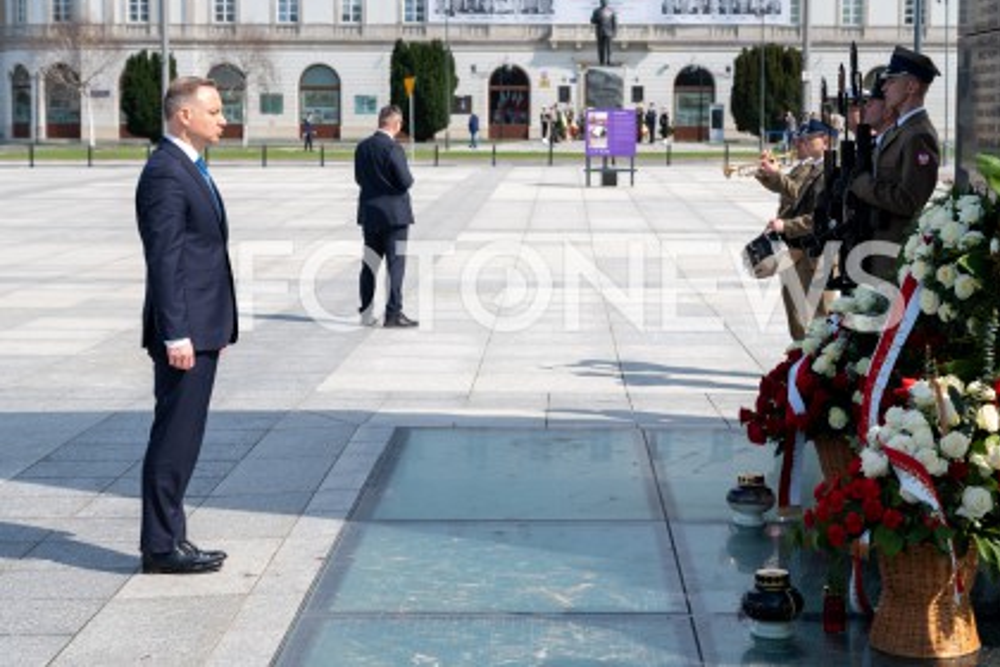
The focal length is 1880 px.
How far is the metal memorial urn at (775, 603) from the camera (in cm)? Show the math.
Endpoints: (771, 566), (771, 640)
Physical size ≈ 24.4 cm
Apparent size = 640 − 566 = 74 px
Depth = focal length × physical size / apparent size = 1880 × 24.4 / 74 = 619.9 cm
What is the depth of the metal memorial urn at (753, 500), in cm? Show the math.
Endpoints: (751, 473), (751, 527)
Physical size ≈ 22.9 cm
Apparent size = 527 − 473 = 54 px
Depth = focal length × physical size / apparent size = 1880 × 22.9 / 54 = 797.3 cm
